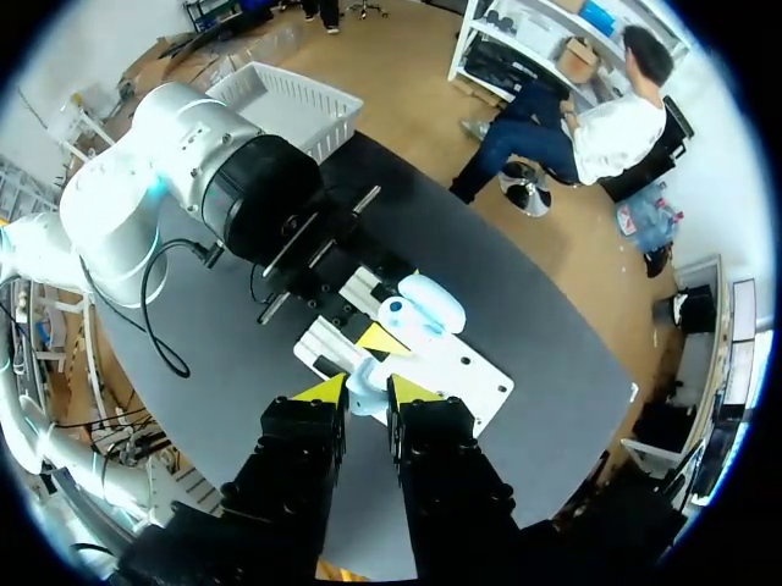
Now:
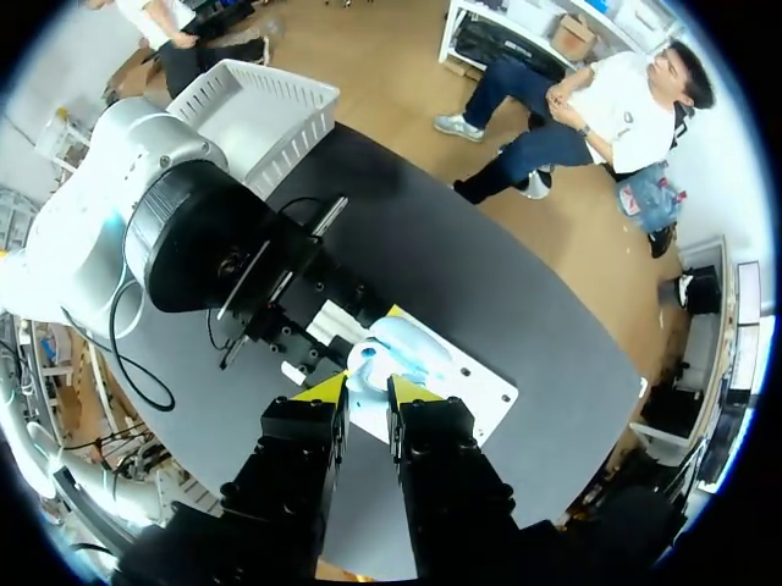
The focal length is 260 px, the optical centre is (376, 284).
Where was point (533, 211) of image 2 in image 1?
[532, 228]
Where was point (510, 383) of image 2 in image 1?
[506, 375]
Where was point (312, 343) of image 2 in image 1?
[345, 301]
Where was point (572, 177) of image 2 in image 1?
[571, 198]
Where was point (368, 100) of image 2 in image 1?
[379, 113]
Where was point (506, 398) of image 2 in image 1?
[502, 389]
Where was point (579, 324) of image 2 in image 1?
[572, 326]
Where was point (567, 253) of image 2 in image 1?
[564, 270]
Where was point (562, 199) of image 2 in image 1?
[560, 218]
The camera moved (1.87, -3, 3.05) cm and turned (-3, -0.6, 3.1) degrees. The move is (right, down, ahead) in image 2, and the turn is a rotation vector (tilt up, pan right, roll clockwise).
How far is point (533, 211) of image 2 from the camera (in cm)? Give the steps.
Same point in image 1: (532, 228)
Lens distortion: too large to triangulate
Depth ≈ 116.3 cm
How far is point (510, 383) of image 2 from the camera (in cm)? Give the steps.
Same point in image 1: (506, 375)
Lens distortion: too large to triangulate
Depth ≈ 31.4 cm
